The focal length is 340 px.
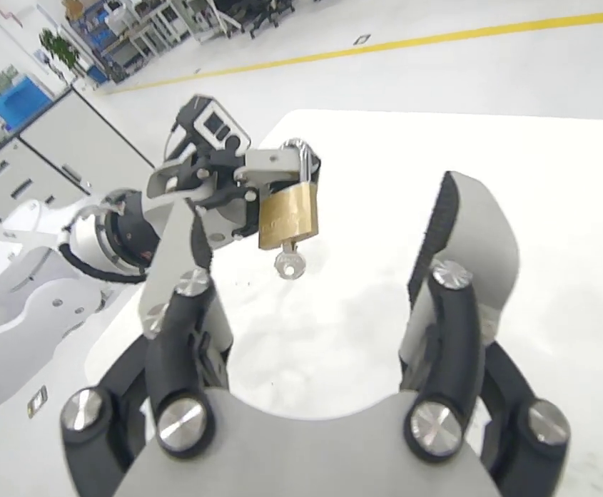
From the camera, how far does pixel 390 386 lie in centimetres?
31.1

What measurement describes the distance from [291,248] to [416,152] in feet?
0.98

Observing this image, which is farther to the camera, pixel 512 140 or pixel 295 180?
pixel 512 140

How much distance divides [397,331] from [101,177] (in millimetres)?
2183

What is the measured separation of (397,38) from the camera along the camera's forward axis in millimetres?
2123

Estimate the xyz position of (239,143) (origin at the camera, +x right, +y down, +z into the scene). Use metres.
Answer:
(-0.059, -0.103, 0.322)

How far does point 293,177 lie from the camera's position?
0.22 metres

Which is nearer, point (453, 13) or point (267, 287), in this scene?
point (267, 287)

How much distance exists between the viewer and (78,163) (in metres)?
1.90

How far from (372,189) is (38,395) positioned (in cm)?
212.9

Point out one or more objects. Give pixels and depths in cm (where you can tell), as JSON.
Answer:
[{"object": "key", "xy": [288, 265]}, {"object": "lock", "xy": [288, 220], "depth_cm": 21.8}]

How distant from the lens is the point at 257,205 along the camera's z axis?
0.795 ft

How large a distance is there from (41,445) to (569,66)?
280.6cm

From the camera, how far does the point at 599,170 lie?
0.31 meters

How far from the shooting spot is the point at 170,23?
503.5 centimetres

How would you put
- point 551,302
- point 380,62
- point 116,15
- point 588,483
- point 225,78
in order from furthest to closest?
point 116,15 > point 225,78 > point 380,62 > point 551,302 > point 588,483

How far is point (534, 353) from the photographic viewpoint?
0.882 feet

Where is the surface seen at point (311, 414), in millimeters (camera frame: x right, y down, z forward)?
(11, 151, 335)
